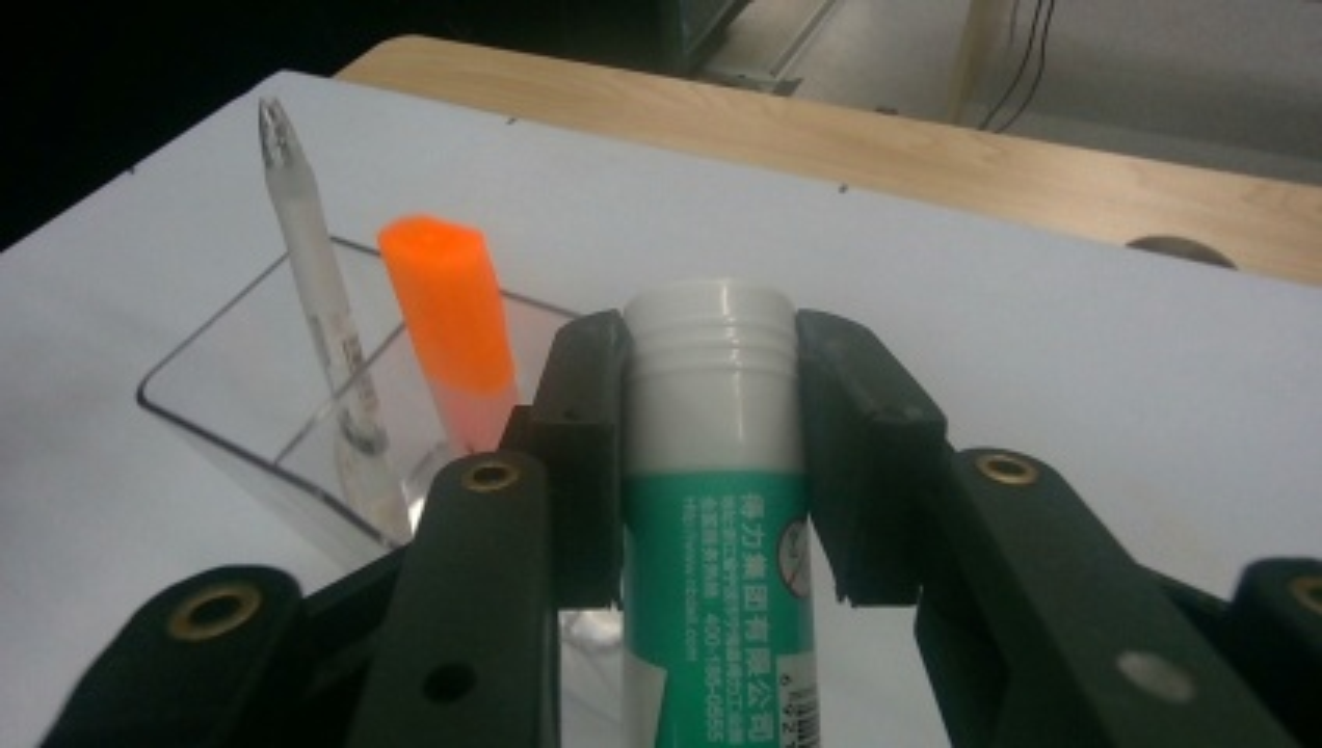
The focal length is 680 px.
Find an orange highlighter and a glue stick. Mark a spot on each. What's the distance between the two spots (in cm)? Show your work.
Orange highlighter: at (434, 250), depth ≈ 14.2 cm
Glue stick: at (718, 581), depth ≈ 8.6 cm
Difference in the image plane ≈ 7.5 cm
Depth difference = 14.2 − 8.6 = 5.6 cm
Total distance = √(difference in the image plane² + depth difference²) = √(7.5² + 5.6²) = 9.4 cm
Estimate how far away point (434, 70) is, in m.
0.493
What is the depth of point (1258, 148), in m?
1.402
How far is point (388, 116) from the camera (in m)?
0.417
